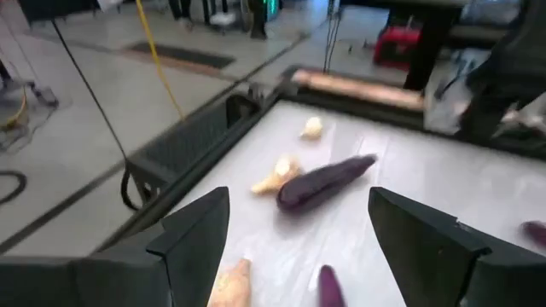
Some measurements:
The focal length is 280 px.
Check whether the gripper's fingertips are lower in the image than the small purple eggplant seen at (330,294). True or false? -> False
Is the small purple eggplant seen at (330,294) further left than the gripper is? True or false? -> False
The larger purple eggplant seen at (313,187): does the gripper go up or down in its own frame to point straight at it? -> Down
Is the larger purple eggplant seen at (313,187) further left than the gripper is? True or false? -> False
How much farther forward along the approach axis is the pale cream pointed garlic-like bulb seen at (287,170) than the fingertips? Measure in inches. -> Approximately 9.0 in
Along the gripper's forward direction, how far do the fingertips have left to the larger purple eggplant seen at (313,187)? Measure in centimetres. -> Approximately 20.0 cm
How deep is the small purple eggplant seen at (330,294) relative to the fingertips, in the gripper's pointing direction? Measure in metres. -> Approximately 0.093 m
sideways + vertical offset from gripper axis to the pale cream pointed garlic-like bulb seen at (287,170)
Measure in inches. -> Right by 0.2 in, then down by 3.2 in
